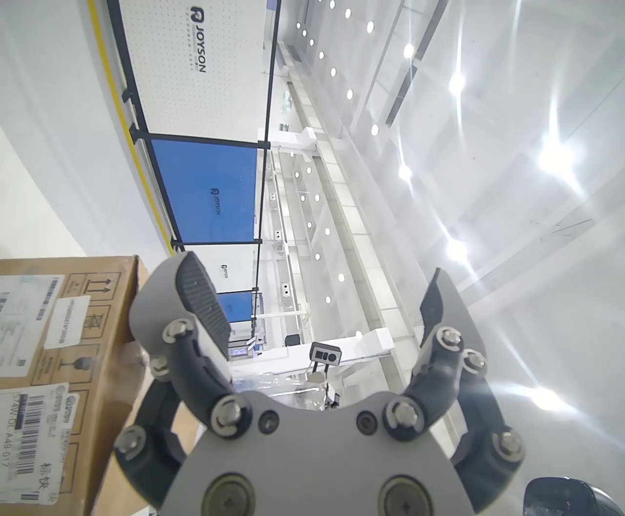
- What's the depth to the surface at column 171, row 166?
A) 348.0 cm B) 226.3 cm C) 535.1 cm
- B)
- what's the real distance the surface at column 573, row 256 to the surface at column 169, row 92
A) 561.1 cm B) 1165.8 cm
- A)
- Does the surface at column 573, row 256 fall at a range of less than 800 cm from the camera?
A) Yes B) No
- A)
